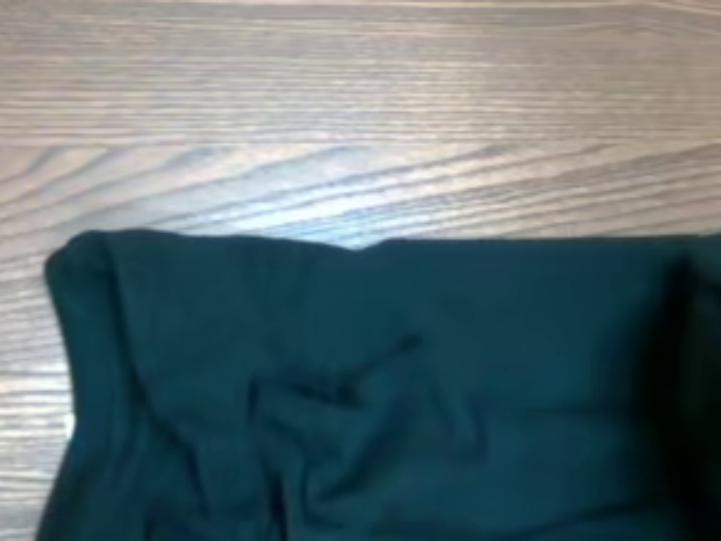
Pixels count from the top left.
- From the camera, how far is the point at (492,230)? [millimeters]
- 495 millimeters
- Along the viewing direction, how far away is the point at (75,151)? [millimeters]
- 445 millimeters
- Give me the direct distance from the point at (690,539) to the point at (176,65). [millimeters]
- 407 millimeters
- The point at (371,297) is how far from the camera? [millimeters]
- 454 millimeters
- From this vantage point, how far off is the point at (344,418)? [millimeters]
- 423 millimeters
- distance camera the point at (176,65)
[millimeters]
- 474 millimeters
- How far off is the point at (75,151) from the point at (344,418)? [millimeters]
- 208 millimeters
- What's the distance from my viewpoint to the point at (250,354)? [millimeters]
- 422 millimeters
